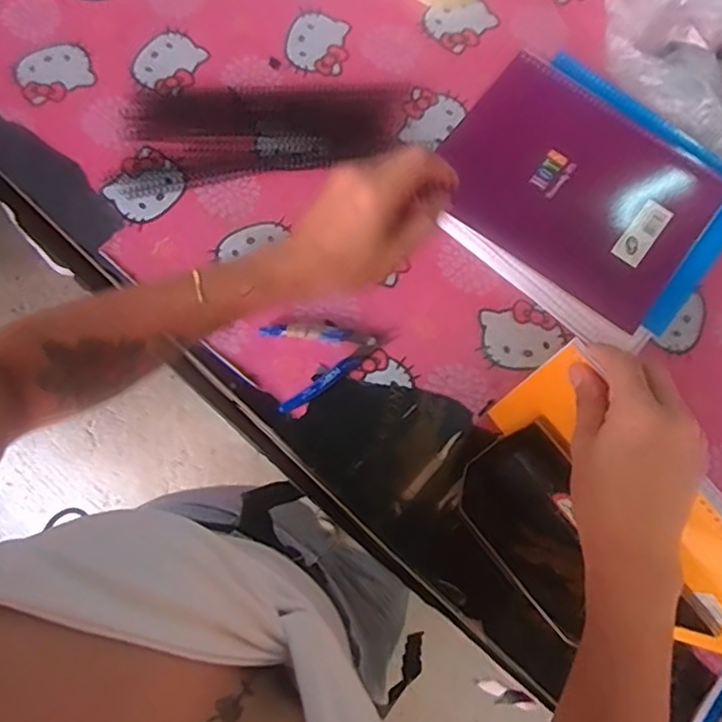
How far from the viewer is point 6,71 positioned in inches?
27.74

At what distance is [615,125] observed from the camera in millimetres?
630

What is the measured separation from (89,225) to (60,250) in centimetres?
4.4

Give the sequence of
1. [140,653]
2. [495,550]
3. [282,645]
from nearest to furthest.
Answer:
[140,653]
[282,645]
[495,550]

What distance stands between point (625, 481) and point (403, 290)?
34.3 centimetres

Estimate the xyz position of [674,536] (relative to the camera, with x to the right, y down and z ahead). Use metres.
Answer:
(0.170, 0.096, 0.343)

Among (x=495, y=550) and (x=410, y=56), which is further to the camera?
(x=410, y=56)

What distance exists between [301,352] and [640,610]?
37.2 cm

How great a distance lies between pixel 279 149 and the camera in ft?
2.229

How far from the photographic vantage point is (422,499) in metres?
0.588

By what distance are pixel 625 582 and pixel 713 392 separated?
0.354 m

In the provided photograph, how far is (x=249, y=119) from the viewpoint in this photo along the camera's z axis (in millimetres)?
684

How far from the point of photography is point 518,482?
0.576m

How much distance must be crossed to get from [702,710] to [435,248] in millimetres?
484

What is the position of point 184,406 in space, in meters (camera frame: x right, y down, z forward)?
(-0.415, 0.106, 1.484)

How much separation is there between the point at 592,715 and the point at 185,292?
0.362m

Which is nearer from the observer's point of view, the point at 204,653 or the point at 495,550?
the point at 204,653

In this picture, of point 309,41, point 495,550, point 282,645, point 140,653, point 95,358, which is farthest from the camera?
point 309,41

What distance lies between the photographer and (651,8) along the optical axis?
2.245 feet

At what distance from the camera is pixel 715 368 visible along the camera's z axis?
0.633 metres

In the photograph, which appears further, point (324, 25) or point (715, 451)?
point (324, 25)

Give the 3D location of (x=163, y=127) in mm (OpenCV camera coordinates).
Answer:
(-213, -252, 682)

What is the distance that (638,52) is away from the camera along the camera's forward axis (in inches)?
26.36
